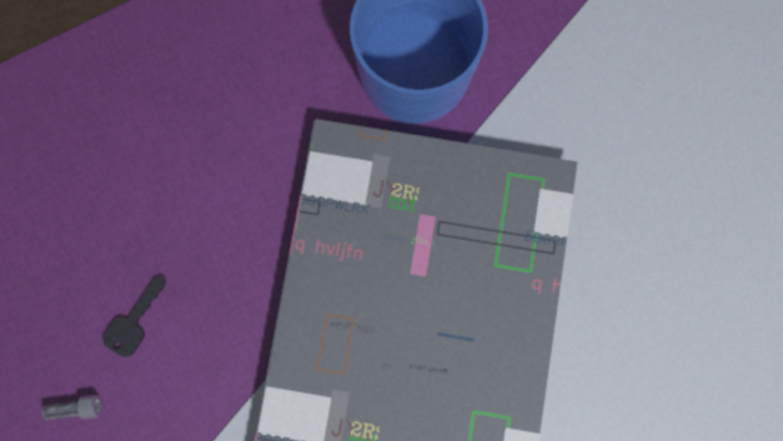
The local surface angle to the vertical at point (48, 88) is 90°.
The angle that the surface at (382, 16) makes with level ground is 87°.
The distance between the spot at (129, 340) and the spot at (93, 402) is 3.7 cm.
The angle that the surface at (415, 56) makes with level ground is 0°.
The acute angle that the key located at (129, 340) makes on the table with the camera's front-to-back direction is 31°.
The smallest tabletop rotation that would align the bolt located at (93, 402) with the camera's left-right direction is 7°.
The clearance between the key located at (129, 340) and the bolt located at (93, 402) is 2.3 cm.
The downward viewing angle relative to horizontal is 80°.
